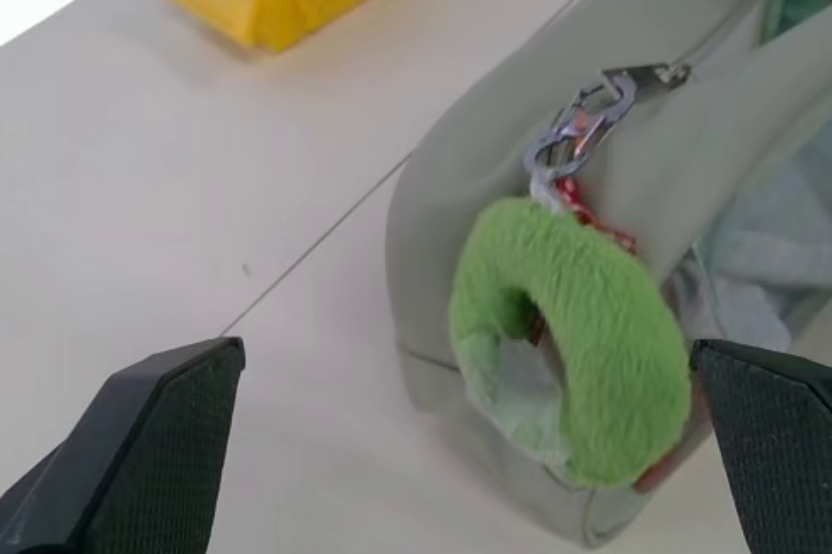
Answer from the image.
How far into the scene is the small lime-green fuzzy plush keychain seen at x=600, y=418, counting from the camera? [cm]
13.8 centimetres.
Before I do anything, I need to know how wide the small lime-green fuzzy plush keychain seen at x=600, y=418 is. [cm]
6.7 centimetres.
